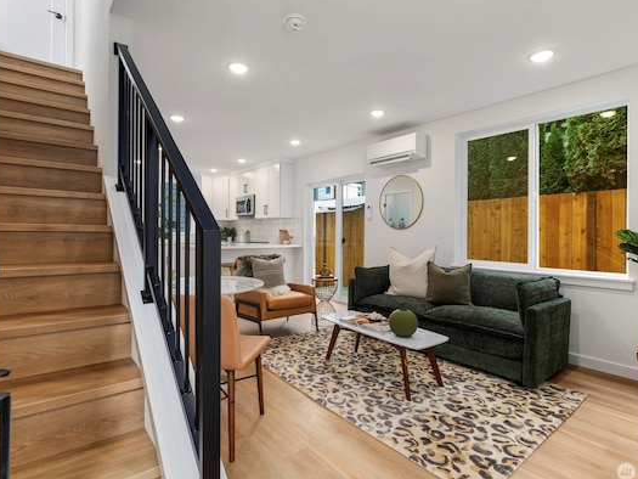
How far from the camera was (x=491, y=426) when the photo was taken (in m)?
2.17

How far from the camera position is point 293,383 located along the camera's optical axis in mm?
2771

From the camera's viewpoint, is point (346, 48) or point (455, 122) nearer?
point (346, 48)

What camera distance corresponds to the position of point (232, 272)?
516cm

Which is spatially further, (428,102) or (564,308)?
(428,102)

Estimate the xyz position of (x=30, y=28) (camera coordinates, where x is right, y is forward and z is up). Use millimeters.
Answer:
(-2884, 3485, 2115)

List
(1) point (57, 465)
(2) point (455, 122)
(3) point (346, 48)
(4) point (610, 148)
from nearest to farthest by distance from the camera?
(1) point (57, 465), (3) point (346, 48), (4) point (610, 148), (2) point (455, 122)

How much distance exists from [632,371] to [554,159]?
1.95m

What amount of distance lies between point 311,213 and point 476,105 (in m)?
3.33

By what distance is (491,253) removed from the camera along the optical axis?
393cm

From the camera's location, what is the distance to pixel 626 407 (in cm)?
243

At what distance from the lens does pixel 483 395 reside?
8.43 feet

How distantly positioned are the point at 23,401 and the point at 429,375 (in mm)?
2657

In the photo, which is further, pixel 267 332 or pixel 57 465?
pixel 267 332

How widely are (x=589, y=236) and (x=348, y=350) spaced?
2.48 m

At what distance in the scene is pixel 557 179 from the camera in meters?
3.42

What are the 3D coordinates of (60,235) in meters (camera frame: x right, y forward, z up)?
(-1.29, 1.75, 0.02)

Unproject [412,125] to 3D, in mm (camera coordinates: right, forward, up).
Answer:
(1190, 4443, 1446)

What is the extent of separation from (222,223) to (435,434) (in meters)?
6.93

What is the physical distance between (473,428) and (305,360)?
152cm

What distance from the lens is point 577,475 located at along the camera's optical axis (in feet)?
5.75

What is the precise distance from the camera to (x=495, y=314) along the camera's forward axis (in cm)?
301

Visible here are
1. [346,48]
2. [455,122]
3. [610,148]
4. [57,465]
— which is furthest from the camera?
[455,122]
